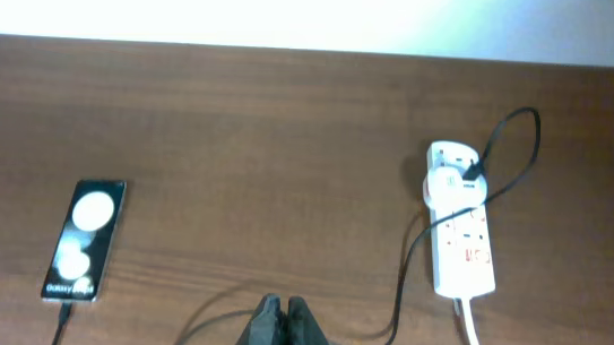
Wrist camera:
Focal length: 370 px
Of the two, point column 542, row 123 and point column 180, row 229, the one nearest the camera is point column 180, row 229.
A straight line from point column 39, row 208 to point column 527, row 174 would be 0.687 meters long.
The straight-line distance between point column 180, row 229 and point column 442, row 285 is 0.333 meters.
The image puts point column 527, row 174 at a depth of 0.534 meters.
Looking through the camera, point column 544, row 31 is about 0.590 meters away.
A string stretched from point column 542, row 123 to point column 392, row 291 would measure 0.362 meters.
